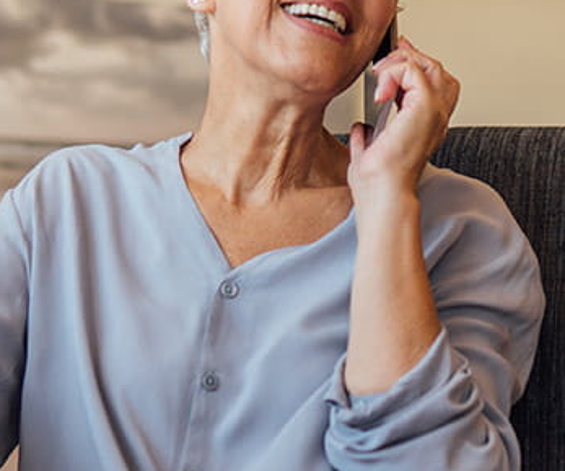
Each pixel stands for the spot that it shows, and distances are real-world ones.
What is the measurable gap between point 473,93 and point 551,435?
127 inches

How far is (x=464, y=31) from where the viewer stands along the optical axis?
4.63 meters

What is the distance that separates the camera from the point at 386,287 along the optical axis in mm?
1301

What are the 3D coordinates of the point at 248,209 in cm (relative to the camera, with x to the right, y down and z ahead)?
(-4, -3, 149)

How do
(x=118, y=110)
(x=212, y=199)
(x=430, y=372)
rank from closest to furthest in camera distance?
(x=430, y=372), (x=212, y=199), (x=118, y=110)

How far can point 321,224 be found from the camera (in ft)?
4.88

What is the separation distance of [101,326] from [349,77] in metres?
0.37

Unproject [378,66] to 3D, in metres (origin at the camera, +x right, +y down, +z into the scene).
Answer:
(0.10, -0.18, 1.46)

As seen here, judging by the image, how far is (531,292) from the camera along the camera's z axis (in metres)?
1.44

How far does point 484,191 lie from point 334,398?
322 millimetres

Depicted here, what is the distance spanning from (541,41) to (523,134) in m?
3.25

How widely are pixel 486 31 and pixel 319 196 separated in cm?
328

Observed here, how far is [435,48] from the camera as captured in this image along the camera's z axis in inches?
181

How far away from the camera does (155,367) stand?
1.36 metres

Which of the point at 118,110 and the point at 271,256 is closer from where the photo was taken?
the point at 271,256

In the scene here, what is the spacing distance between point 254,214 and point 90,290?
0.65 ft

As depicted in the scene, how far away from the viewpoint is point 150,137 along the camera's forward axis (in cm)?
411

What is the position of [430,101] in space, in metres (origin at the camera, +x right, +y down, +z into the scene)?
(0.15, -0.13, 1.41)

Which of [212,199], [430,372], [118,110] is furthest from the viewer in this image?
[118,110]

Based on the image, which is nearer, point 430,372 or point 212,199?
point 430,372

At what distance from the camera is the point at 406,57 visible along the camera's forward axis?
145 cm

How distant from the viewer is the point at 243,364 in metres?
1.37

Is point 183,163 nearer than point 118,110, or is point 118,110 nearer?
point 183,163
